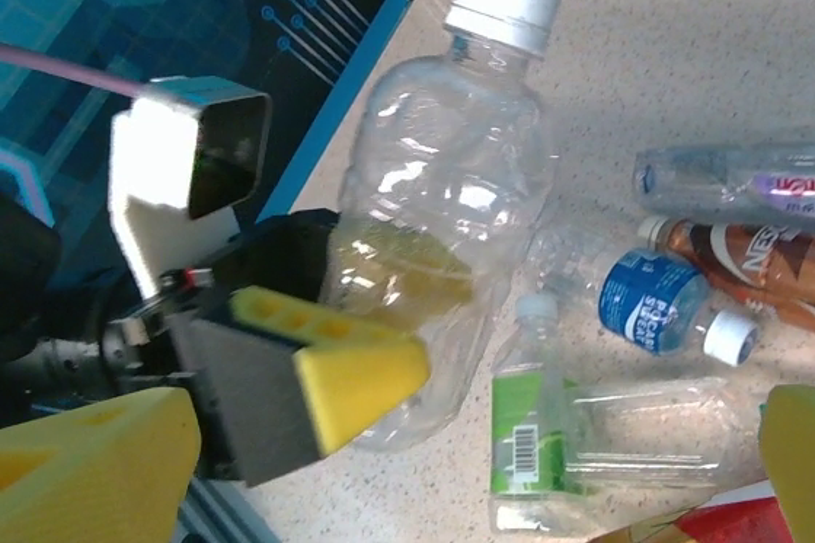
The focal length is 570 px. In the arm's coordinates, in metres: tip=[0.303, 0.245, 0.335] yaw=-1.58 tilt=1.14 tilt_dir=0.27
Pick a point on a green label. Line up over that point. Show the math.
Green label: pixel (524, 446)
Going straight down, the gripper lands at: (752, 533)
Gap right in the picture ≈ -0.123 m
Gap up in the picture ≈ 0.055 m
Picture right, in the arm's axes = (cos(yaw), sin(yaw)) = (cos(-1.58), sin(-1.58)) = (-0.009, -1.000)
Picture up, in the arm's axes = (-sin(yaw), cos(yaw)) = (1.000, -0.009)
Move = gap right × picture right + gap up × picture up = -0.123 × (-0.009, -1.000) + 0.055 × (1.000, -0.009) = (0.056, 0.123) m
Goal = tip + move = (0.303, 0.245) + (0.056, 0.123) = (0.359, 0.368) m
Distance to move = √(0.056² + 0.123²) = 0.135 m
Lined up before the move (within 0.02 m)? 0.135 ≥ 0.02, so no
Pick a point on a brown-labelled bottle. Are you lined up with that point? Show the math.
Brown-labelled bottle: pixel (793, 277)
Going straight down, the gripper lands at: (752, 533)
Gap right in the picture ≈ 0.055 m
Gap up in the picture ≈ 0.125 m
Picture right, in the arm's axes = (cos(yaw), sin(yaw)) = (cos(-1.58), sin(-1.58)) = (-0.009, -1.000)
Picture up, in the arm's axes = (-sin(yaw), cos(yaw)) = (1.000, -0.009)
Move = gap right × picture right + gap up × picture up = 0.055 × (-0.009, -1.000) + 0.125 × (1.000, -0.009) = (0.125, -0.056) m
Goal = tip + move = (0.303, 0.245) + (0.125, -0.056) = (0.428, 0.189) m
Distance to move = √(0.125² + (-0.056)²) = 0.137 m
Lined up (within 0.02 m)? 0.137 ≥ 0.02, so no
